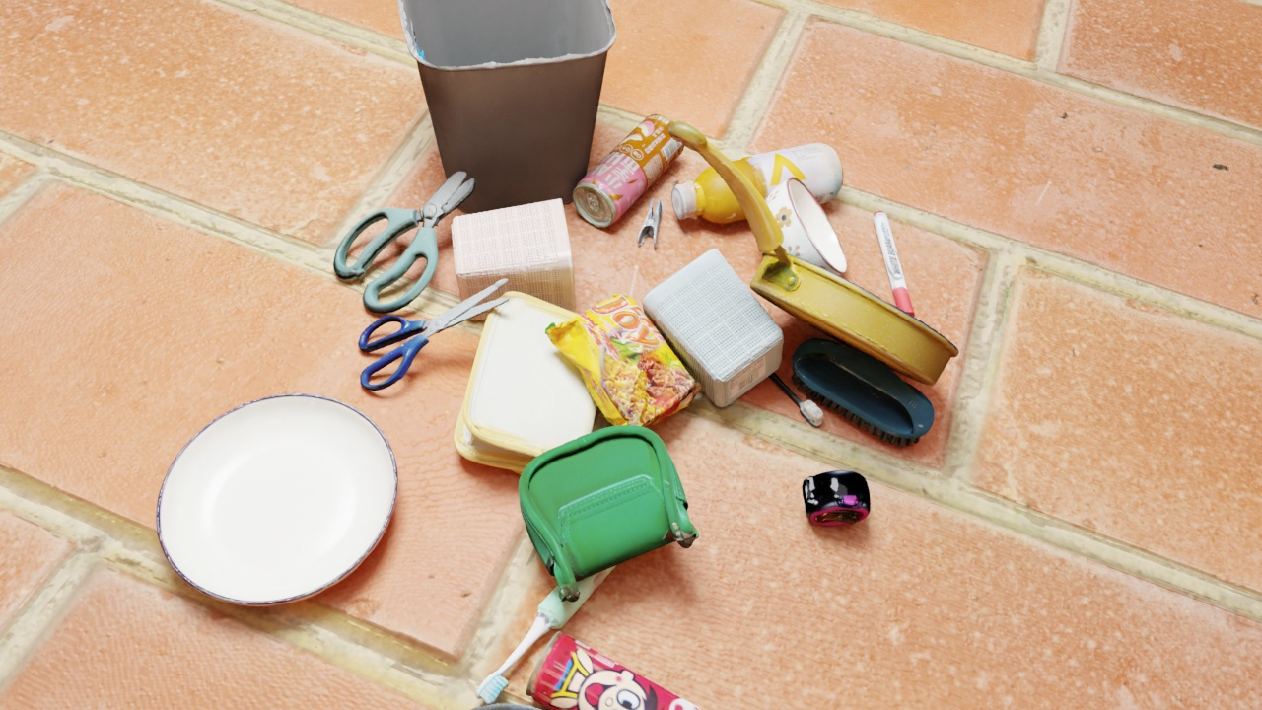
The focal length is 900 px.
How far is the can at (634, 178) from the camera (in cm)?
100.3
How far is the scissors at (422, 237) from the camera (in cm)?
91.7
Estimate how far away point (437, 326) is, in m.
0.83
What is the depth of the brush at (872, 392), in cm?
84.8
